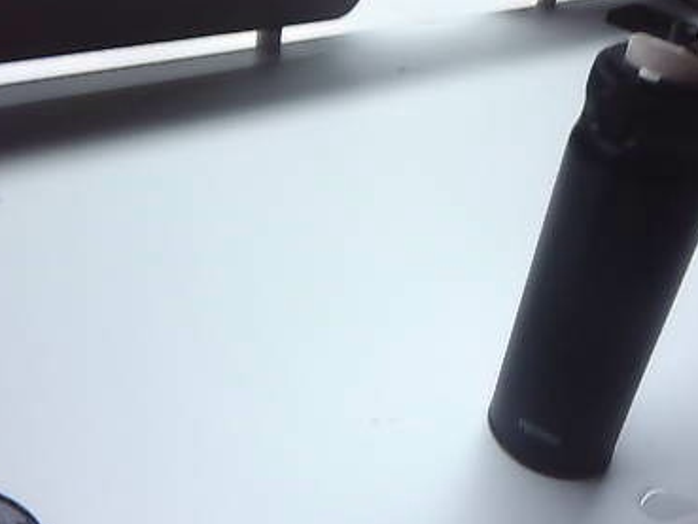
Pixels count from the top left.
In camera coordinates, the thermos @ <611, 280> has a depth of 35.9 centimeters.
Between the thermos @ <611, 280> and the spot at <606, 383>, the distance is 5.5 centimeters.
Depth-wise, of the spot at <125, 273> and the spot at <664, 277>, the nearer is the spot at <664, 277>.
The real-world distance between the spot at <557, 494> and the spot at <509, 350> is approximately 7.0 centimeters.
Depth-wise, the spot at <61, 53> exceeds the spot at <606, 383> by 27.6 centimeters.
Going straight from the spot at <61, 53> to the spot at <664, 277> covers 49.6 centimeters.
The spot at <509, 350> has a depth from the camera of 41.2 centimeters.
